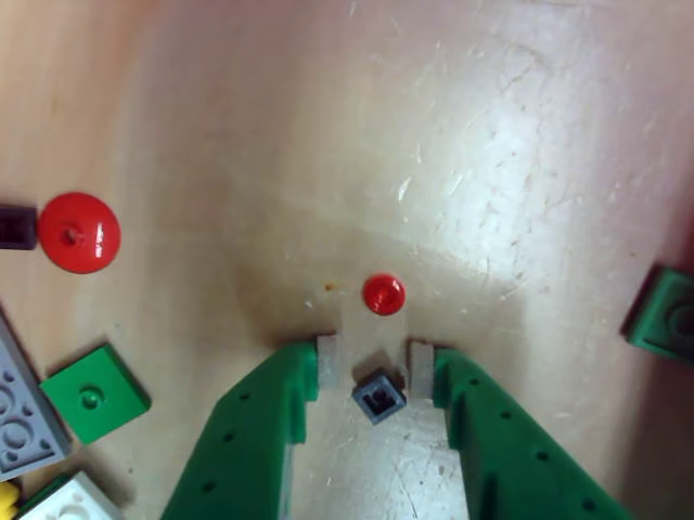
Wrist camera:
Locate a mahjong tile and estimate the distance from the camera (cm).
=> I don't see the mahjong tile anywhere in the frame.
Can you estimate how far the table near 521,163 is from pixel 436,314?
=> 2.4 centimeters.
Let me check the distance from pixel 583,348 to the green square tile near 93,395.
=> 7.3 centimeters.
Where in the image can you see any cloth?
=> I can't see the cloth here.
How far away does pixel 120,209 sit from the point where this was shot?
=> 5.4 centimeters.
